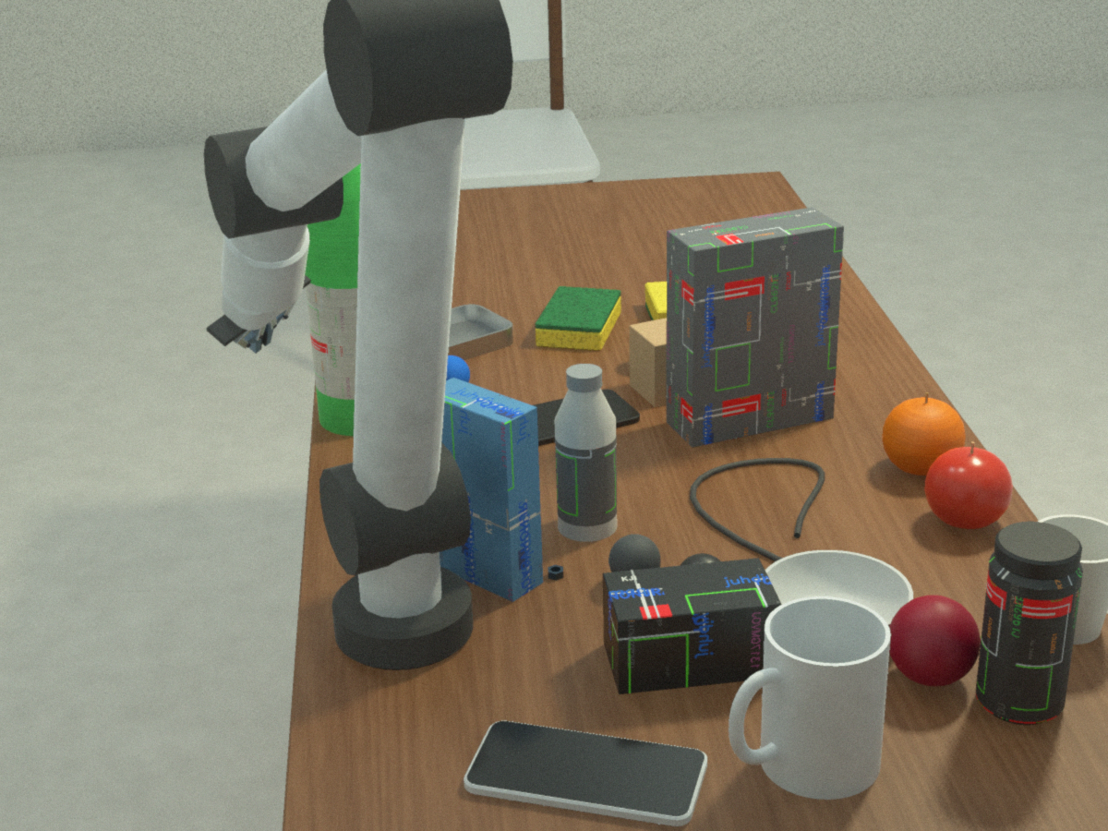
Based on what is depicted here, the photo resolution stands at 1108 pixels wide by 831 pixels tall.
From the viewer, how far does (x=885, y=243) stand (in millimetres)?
3861

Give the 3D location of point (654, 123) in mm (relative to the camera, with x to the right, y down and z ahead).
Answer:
(296, -865, 4817)

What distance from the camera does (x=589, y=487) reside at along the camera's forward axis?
1380 mm

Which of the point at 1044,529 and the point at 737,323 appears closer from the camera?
the point at 1044,529

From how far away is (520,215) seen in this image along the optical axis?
7.118 ft

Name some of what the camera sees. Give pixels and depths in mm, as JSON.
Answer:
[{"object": "box", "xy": [686, 624], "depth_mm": 1184}]

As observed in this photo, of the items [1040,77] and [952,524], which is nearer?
[952,524]

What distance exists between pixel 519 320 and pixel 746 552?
0.555 meters

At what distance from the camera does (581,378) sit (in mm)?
1348

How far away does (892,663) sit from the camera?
123.0 centimetres

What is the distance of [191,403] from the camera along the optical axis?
3.171 meters

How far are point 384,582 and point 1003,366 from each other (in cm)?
225.1

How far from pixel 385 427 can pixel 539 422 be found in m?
0.464

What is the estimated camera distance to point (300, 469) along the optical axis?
2.914 metres

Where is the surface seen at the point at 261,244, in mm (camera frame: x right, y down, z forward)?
(-241, -141, 1341)

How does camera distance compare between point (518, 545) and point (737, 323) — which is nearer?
point (518, 545)

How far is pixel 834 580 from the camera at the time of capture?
1.311 m

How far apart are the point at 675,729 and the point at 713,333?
1.516 feet
